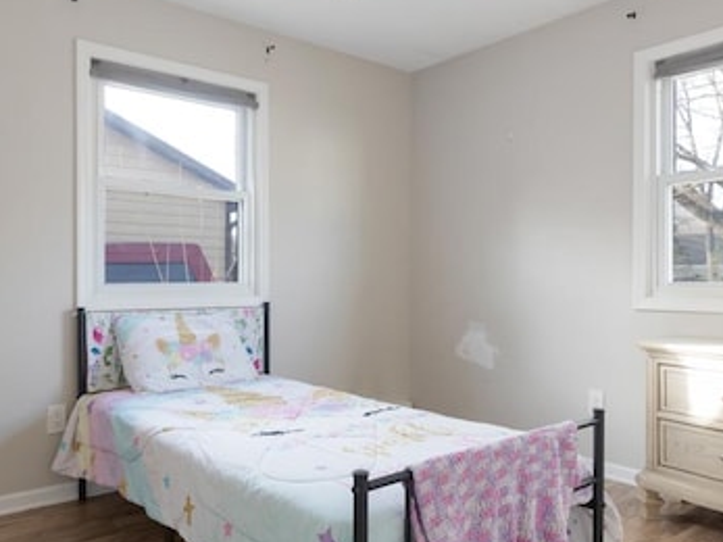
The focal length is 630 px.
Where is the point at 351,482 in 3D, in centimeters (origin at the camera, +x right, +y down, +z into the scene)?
(-3, 59, 172)

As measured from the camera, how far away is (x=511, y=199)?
13.2 ft

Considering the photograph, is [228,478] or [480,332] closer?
[228,478]

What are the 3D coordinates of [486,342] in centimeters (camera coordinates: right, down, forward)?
(80, 47, 412)

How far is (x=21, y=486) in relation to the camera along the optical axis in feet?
9.48

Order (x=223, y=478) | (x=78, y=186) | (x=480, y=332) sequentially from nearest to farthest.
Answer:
1. (x=223, y=478)
2. (x=78, y=186)
3. (x=480, y=332)

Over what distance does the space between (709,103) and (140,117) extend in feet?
9.60

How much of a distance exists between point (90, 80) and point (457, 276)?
2503mm

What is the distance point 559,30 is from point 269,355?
2516 mm

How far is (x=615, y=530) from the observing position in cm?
217

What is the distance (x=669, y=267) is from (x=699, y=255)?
0.15m

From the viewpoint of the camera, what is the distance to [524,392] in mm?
3891

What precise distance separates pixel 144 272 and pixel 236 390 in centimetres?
88

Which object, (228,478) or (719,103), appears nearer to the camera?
(228,478)

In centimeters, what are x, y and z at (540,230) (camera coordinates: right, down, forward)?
(105, -23, 385)

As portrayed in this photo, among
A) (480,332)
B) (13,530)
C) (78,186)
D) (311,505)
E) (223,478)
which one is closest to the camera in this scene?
(311,505)

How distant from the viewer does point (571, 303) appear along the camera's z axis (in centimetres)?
369

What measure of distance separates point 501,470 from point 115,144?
2.60m

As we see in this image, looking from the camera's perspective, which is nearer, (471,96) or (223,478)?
(223,478)

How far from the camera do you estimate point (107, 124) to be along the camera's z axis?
10.9 ft

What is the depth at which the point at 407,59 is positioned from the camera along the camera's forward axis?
4.42 metres

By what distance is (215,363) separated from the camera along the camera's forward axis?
322cm

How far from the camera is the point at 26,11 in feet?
9.88
